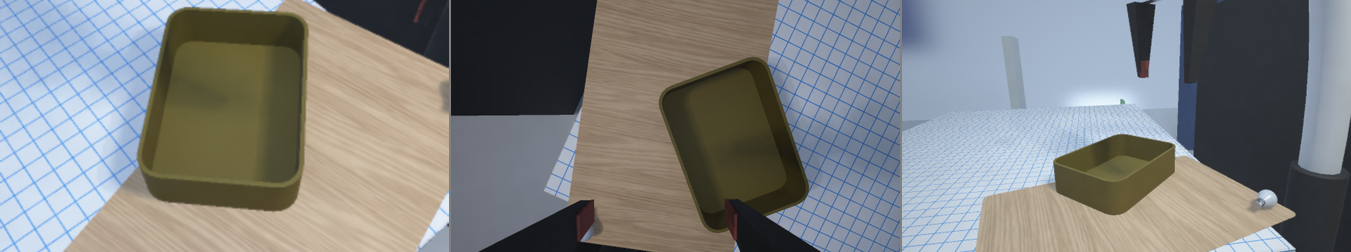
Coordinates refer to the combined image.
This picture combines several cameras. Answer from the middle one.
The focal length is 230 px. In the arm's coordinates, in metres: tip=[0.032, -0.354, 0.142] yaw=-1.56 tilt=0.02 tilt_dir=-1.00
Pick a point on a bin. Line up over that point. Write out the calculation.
Bin: at (734, 141)
Spot straight below the gripper: (664, 158)
Gap right in the image ≈ 0.105 m
Gap up in the image ≈ 0.025 m
Image right, in the arm's axes = (cos(yaw), sin(yaw)) = (cos(-1.56), sin(-1.56)) = (0.011, -1.000)
Image up, in the arm's axes = (-sin(yaw), cos(yaw)) = (1.000, 0.011)
Move = gap right × image right + gap up × image up = 0.105 × (0.011, -1.000) + 0.025 × (1.000, 0.011) = (0.026, -0.105) m
Target = tip + move = (0.032, -0.354) + (0.026, -0.105) = (0.058, -0.459) m
Length of the move = √(0.026² + (-0.105)²) = 0.108 m
Lined up already (within 0.02 m)? 0.108 ≥ 0.02, so no
